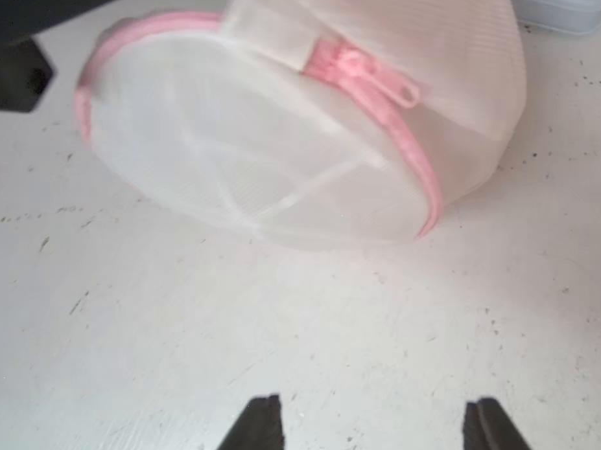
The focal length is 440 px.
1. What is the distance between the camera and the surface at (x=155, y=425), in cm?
29.5 cm
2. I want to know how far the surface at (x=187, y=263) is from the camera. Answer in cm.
31.3 cm
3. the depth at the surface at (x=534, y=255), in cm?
23.0 cm
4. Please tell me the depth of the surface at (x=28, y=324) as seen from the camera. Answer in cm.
34.9 cm
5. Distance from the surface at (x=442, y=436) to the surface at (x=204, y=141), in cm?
18.4 cm
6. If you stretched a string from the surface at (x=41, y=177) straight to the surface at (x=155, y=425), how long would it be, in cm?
20.4 cm
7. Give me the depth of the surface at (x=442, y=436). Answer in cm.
23.1 cm
